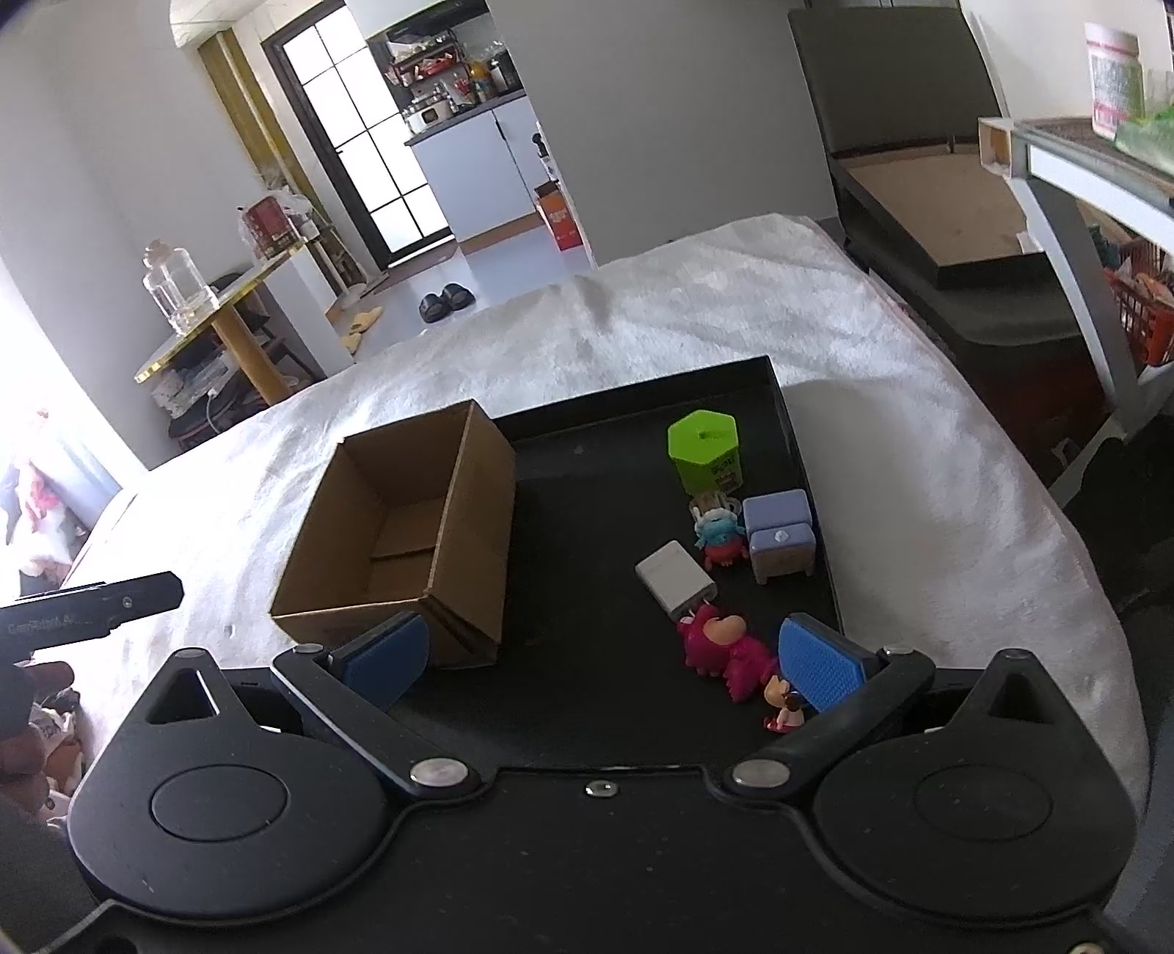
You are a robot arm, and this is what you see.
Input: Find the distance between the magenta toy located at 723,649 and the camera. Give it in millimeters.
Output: It's about 284 mm away.
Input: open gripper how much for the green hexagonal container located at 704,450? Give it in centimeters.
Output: That'd be about 4.8 cm.
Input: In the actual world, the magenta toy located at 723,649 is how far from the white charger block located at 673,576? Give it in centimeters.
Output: roughly 6.5 cm
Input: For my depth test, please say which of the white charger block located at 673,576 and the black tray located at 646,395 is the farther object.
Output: The black tray is further.
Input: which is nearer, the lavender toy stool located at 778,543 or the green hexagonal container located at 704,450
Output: The lavender toy stool sits closer.
